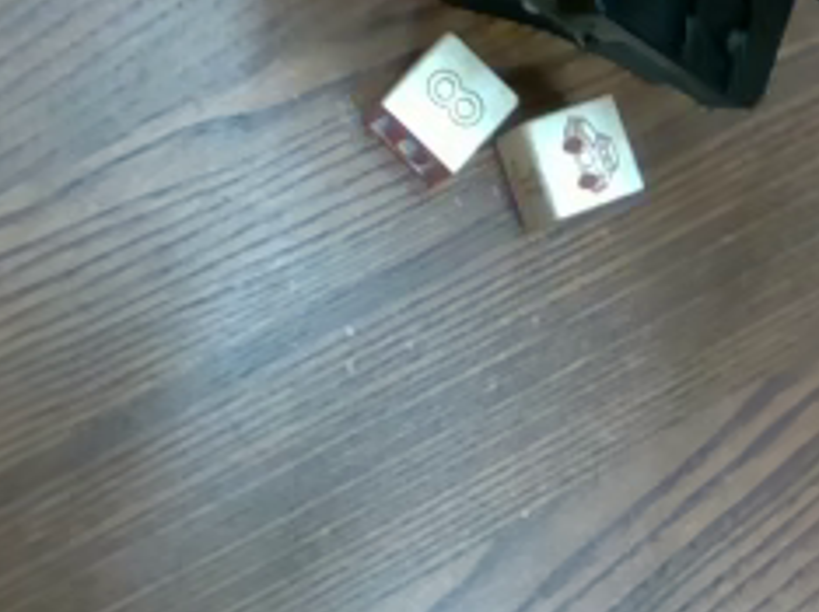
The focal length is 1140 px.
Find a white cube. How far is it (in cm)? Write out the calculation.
Position in the image: (568, 159)
Opposite edges: (513, 183), (628, 141)
Apparent span = sqrt((628 - 513)^2 + (183 - 141)^2) = 122 px
True span ≈ 3.6 cm
Depth = focal length * true span / apparent span = 1140 * 3.6 / 122 = 33.6 cm
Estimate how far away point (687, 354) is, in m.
0.369
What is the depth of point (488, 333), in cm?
36.0
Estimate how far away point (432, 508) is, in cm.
35.5
